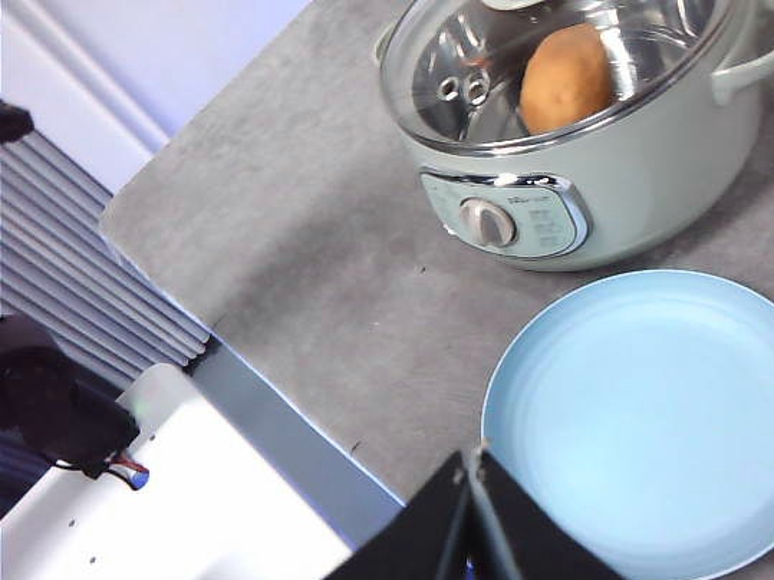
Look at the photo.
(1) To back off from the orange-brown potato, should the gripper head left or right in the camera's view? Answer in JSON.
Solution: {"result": "left"}
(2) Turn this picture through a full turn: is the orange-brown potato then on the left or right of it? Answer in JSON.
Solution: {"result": "right"}
